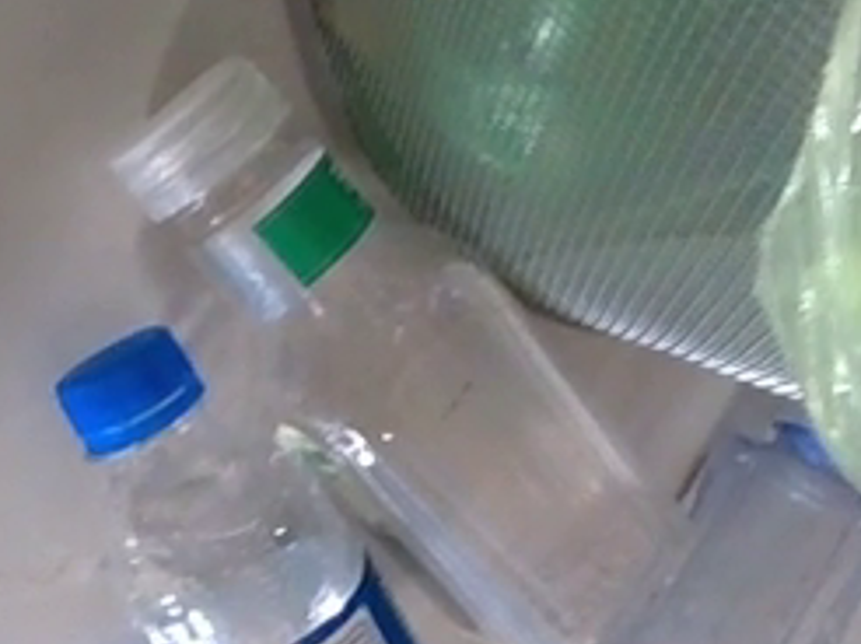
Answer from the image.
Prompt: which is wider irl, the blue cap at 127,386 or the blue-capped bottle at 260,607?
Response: blue-capped bottle

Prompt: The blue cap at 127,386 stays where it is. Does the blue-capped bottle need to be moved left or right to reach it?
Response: left

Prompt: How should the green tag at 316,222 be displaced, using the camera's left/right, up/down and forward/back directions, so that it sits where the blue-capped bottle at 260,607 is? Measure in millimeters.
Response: left 13, then down 87, then back 1

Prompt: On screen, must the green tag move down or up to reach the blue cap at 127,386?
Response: down

